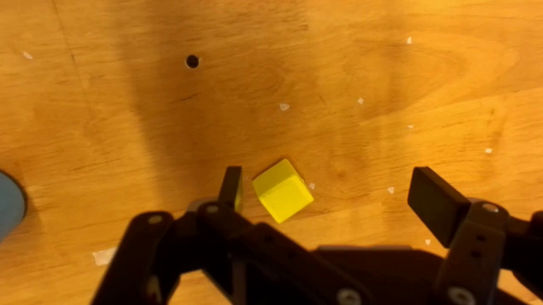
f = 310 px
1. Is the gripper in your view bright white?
No, the gripper is black.
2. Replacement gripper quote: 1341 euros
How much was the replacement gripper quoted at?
1341 euros
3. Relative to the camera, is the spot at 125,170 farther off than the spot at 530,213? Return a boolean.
false
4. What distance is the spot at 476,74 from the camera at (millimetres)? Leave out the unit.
258
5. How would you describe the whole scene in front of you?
I'm looking down at a wooden surface with a small dark hole and several pale marks on it. A yellow cube sits between my black gripper fingers, closer to the left one. Part of a rounded blue-grey object shows at the left edge.
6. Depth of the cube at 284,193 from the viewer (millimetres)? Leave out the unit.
238
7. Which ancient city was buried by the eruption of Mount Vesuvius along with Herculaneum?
Pompeii
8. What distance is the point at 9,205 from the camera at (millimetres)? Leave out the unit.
224
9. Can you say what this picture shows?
It shows a yellow cube on a wooden surface, with black gripper fingers at the bottom of the view.
